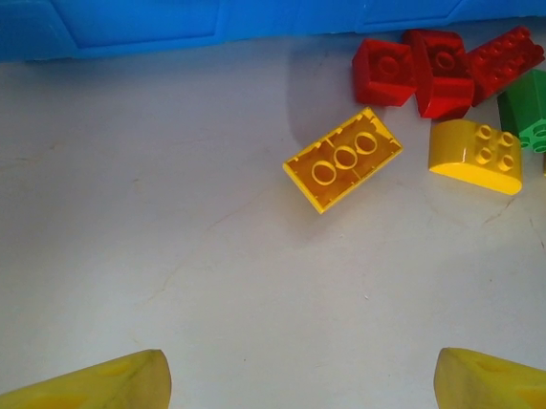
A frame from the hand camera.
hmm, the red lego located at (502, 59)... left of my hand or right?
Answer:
That's right.
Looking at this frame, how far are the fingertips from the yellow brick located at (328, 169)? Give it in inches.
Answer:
approx 4.8 in
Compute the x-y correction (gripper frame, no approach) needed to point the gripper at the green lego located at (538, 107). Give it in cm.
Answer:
It's 15.0 cm right and 3.9 cm up in the gripper's frame.
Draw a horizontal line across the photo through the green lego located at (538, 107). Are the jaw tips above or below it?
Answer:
In the photo, the jaw tips are below the green lego located at (538, 107).
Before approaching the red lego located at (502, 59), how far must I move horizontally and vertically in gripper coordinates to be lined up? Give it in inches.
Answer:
The alignment correction needed for the red lego located at (502, 59) in the gripper's own frame is 5.4 in right and 2.6 in up.
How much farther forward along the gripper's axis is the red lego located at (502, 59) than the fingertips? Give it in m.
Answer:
The red lego located at (502, 59): 0.209 m.
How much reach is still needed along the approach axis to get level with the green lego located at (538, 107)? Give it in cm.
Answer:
Around 17.6 cm forward.
